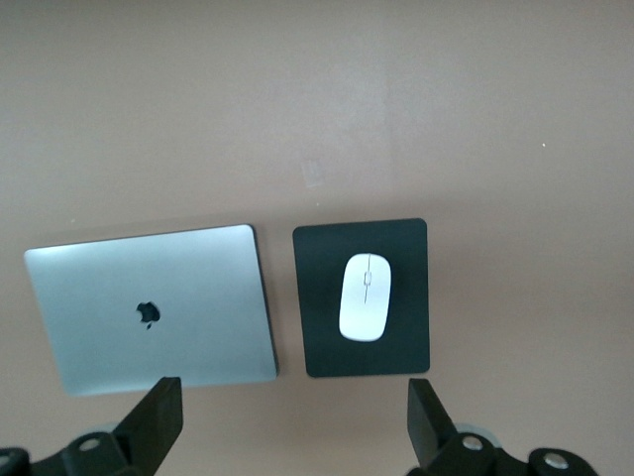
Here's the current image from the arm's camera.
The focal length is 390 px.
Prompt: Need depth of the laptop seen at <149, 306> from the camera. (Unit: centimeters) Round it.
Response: approx. 49 centimetres

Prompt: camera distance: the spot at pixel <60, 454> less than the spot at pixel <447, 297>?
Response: yes

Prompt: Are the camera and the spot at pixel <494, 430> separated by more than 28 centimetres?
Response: yes

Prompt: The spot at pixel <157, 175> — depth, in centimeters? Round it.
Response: approx. 47 centimetres

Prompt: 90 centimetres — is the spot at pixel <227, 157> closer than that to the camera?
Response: yes

